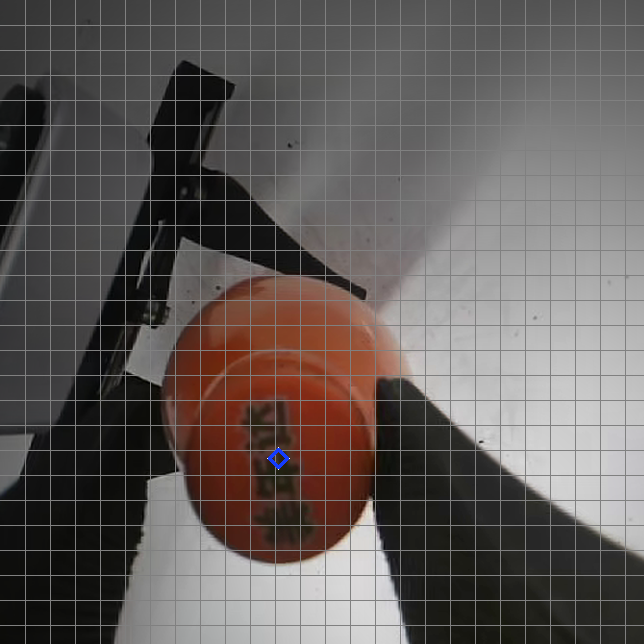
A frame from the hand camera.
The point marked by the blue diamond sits 0.02 m from the gripper's fingertips.
